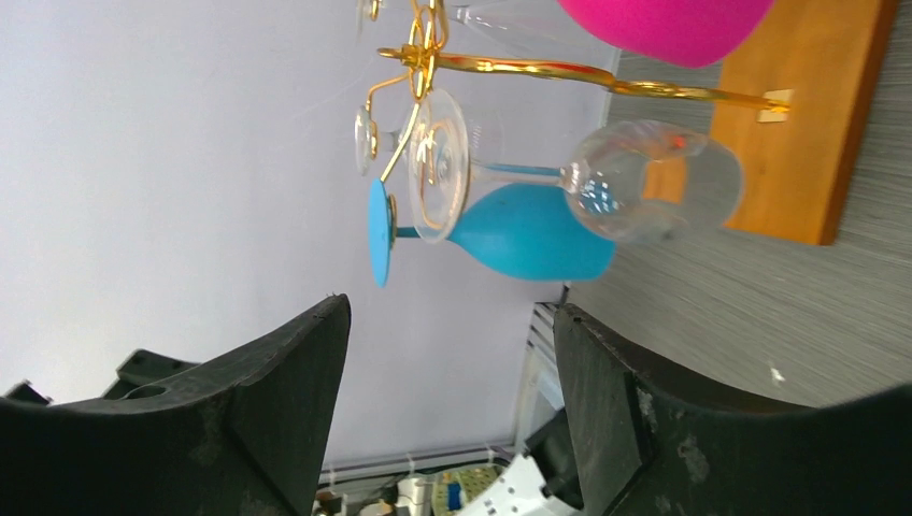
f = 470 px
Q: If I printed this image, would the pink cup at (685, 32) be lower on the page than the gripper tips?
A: no
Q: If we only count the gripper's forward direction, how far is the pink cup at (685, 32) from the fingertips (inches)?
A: 5.2
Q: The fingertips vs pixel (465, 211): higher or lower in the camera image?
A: lower
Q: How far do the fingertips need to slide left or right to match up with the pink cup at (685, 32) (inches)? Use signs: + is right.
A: +4.2
